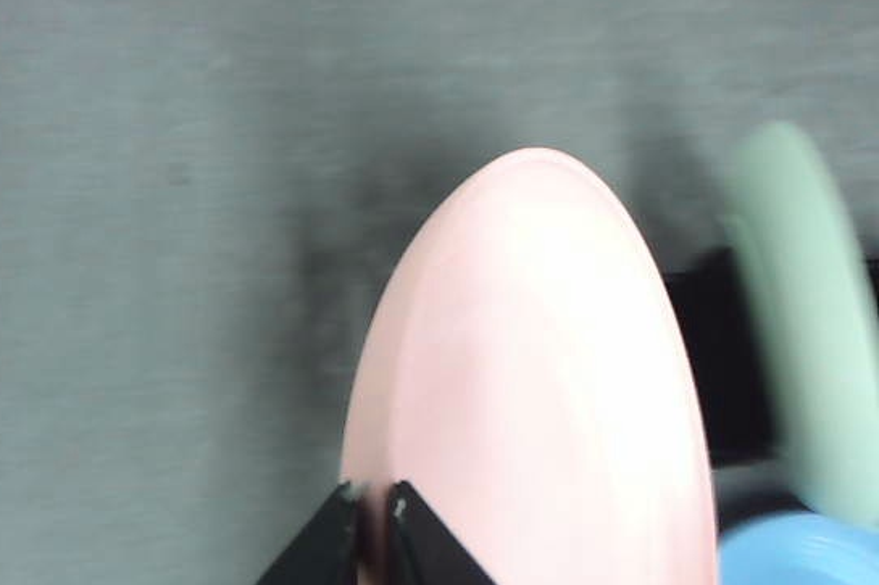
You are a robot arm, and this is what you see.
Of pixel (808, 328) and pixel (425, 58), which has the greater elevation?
Pixel (808, 328).
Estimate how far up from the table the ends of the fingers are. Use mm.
About 295 mm.
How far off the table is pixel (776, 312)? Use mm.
About 159 mm.
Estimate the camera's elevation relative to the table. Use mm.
About 421 mm.
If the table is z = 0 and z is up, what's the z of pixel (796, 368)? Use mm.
About 158 mm.
